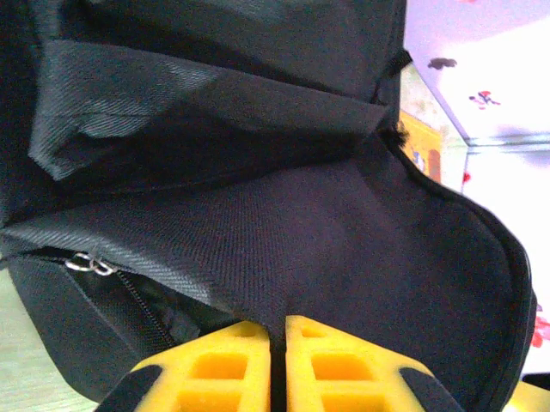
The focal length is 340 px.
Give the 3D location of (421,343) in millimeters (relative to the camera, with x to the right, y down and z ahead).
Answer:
(67, 64, 154)

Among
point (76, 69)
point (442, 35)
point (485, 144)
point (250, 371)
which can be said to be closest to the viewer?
point (250, 371)

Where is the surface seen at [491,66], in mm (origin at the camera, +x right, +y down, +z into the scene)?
(327, -211, 506)

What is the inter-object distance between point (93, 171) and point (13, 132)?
2.3 cm

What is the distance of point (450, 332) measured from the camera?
161mm

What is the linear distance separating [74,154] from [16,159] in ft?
0.053

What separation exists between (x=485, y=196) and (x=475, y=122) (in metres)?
0.172

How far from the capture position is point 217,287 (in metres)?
0.074

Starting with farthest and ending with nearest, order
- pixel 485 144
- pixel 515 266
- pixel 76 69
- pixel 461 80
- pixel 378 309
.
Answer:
pixel 485 144 → pixel 461 80 → pixel 515 266 → pixel 378 309 → pixel 76 69

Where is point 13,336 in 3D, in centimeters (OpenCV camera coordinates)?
(-13.7, 6.9, 17.5)

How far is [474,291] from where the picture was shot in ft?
0.581

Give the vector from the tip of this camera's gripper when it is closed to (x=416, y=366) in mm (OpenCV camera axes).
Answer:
(26, 1, -30)

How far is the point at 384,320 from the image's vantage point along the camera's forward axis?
15.3cm

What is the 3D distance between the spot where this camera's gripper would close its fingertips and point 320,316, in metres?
0.037

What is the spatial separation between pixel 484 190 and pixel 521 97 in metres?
0.236

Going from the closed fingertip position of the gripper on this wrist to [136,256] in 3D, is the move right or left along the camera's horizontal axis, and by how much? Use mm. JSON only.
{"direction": "left", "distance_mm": 32}

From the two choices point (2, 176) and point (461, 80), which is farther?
point (461, 80)

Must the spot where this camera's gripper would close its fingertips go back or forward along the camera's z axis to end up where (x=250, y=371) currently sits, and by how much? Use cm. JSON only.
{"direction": "back", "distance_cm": 3.2}

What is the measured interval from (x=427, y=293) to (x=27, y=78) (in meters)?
0.187

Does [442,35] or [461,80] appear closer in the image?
[442,35]

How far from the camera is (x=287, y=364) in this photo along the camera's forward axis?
0.218ft

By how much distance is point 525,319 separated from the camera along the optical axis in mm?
164

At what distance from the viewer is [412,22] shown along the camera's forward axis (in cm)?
44.9

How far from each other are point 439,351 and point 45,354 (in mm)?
206

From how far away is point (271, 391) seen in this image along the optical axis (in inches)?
2.72

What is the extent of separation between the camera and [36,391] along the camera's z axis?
0.605 feet

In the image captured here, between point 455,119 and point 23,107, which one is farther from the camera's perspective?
point 455,119
